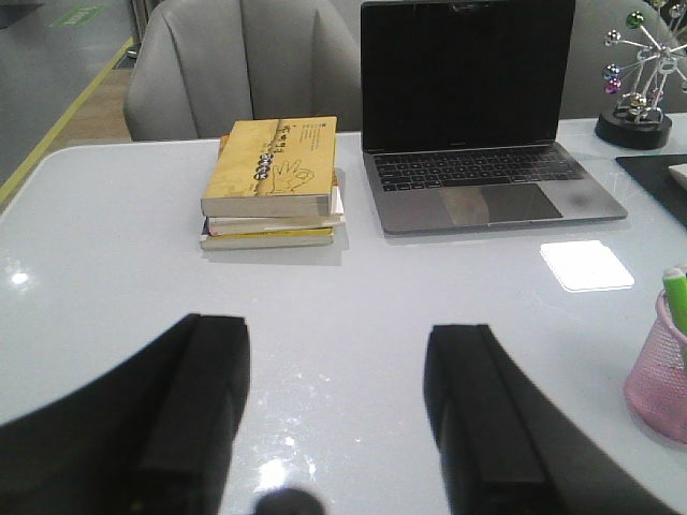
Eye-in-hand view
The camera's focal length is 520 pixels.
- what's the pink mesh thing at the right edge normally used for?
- holding pens and markers
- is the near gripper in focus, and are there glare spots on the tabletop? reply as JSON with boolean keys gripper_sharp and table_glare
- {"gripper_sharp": false, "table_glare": true}
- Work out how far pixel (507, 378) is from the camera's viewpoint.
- Roughly 9.3 cm
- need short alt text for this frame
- Gripper facing a white desk with books and an open laptop
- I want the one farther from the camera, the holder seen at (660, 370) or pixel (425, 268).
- Pixel (425, 268)
